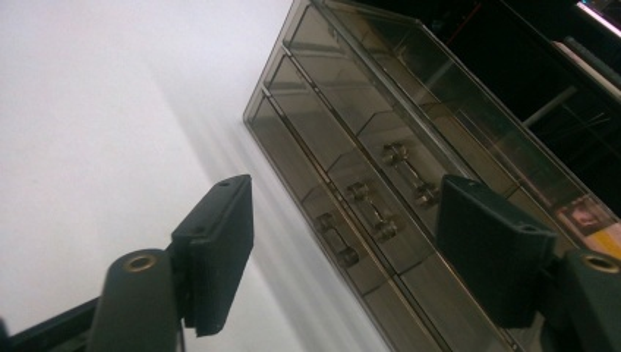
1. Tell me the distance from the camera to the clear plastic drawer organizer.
Depth: 6.6 inches.
